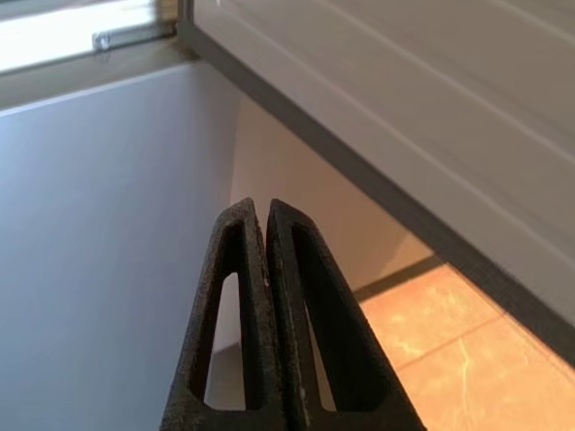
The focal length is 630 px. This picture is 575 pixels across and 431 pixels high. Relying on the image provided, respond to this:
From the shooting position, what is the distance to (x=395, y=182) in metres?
0.469

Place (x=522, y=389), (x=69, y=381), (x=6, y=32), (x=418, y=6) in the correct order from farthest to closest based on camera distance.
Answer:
(x=522, y=389), (x=69, y=381), (x=6, y=32), (x=418, y=6)

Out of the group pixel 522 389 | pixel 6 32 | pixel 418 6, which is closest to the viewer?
pixel 418 6

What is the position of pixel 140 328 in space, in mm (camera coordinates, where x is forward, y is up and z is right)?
(856, -160, -209)

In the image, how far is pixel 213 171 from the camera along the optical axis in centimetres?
75.1

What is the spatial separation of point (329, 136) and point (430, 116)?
10.4 centimetres

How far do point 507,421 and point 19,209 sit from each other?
108.7cm

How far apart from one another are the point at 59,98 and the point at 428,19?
345 millimetres

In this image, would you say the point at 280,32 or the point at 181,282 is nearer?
the point at 280,32

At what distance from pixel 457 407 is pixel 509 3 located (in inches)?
43.42

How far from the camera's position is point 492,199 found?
0.407 meters

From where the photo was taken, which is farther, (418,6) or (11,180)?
(11,180)

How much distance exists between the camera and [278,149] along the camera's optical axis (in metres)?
0.820

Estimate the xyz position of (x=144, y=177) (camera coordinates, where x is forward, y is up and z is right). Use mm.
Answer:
(689, 43, -163)

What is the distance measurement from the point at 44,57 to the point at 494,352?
1174mm

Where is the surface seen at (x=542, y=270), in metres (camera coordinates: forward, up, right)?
(0.394, -0.033, 0.151)

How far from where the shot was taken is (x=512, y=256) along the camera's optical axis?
16.08 inches

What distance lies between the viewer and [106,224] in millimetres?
697

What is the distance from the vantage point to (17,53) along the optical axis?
0.582m

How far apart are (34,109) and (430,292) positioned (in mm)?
1147

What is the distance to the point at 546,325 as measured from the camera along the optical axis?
1.317ft

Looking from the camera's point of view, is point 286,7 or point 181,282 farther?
point 181,282

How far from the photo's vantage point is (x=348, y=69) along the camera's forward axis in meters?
0.467
